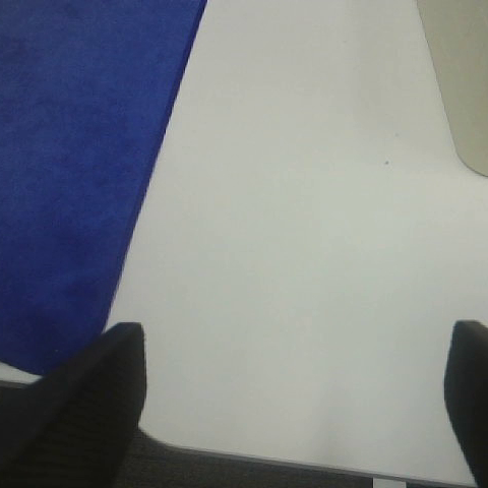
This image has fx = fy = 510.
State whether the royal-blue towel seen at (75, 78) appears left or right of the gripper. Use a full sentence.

With the gripper as reference, the royal-blue towel sits to the left.

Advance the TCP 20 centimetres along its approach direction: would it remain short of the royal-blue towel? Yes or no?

Yes.

